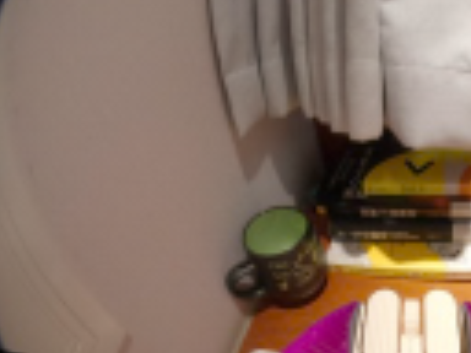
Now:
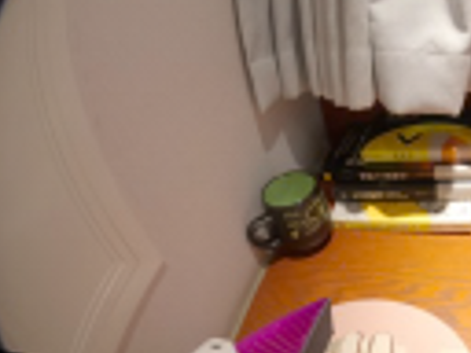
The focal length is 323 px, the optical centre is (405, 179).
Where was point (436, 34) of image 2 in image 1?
[468, 47]
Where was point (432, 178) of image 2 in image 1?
[447, 216]
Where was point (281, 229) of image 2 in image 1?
[267, 279]
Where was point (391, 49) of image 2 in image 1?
[409, 64]
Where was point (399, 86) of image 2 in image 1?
[418, 113]
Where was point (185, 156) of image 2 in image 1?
[144, 201]
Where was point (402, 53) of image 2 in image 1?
[424, 69]
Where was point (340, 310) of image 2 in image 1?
out of view
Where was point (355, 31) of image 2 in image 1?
[360, 37]
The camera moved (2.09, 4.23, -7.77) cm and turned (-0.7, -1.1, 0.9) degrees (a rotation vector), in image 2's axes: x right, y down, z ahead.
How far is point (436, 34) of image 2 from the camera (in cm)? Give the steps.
Match in image 1: (468, 47)
Lens distortion: too large to triangulate
Estimated depth ≈ 31.0 cm
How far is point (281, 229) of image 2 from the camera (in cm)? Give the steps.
Match in image 1: (267, 279)
Lens distortion: too large to triangulate
Estimated depth ≈ 40.4 cm
